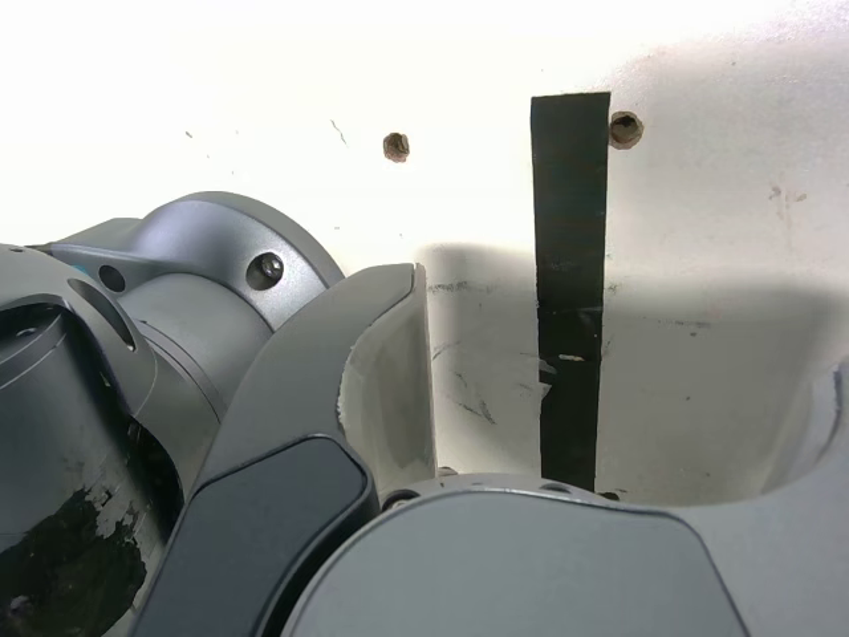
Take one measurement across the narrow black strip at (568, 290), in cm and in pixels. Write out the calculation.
Actual size: about 2.0 cm
Edge pixels: (536, 290), (602, 290)
Apparent size = 602 - 536 = 66 px
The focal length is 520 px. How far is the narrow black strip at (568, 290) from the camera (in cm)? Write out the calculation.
Distance = focal length * actual size / apparent size = 520 * 2.0 / 66 = 15.8 cm
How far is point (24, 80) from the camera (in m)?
0.19
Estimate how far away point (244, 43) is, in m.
0.16
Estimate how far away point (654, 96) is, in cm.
12.8
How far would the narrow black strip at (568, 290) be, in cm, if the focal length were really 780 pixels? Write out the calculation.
Distance = focal length * actual size / apparent size = 780 * 2.0 / 66 = 23.6 cm
